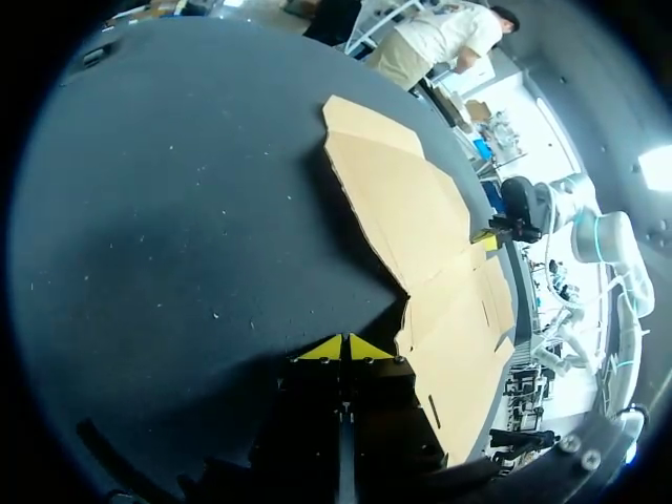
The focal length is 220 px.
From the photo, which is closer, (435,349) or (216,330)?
(216,330)

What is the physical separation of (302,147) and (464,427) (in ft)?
0.996

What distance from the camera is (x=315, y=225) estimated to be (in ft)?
0.393

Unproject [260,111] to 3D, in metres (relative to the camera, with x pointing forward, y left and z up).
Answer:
(0.117, 0.057, 0.100)

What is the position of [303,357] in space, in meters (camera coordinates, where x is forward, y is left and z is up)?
(0.080, 0.016, -0.039)

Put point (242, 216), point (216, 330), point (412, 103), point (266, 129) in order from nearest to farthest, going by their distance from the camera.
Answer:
point (216, 330) → point (242, 216) → point (266, 129) → point (412, 103)

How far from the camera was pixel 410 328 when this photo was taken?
14.2cm

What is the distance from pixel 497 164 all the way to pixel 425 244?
4.601 metres

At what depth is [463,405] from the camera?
17.1 cm

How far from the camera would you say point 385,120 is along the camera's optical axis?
216 mm

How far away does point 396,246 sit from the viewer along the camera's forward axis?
0.158 m

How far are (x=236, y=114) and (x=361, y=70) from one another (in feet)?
1.018

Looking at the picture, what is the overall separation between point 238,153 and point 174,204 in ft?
0.150

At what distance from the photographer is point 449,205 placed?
0.854 feet

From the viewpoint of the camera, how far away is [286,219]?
0.109 meters

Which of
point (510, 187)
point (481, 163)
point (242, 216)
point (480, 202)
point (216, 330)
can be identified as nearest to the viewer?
point (216, 330)

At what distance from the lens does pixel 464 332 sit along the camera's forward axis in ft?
0.674

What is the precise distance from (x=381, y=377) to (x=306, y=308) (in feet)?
0.162

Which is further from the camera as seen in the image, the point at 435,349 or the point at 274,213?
the point at 435,349

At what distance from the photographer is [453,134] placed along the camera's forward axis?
619 mm

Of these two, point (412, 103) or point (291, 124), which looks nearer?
point (291, 124)

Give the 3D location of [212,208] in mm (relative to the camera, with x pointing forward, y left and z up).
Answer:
(85, 60, 23)

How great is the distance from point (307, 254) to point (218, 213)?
1.90 inches
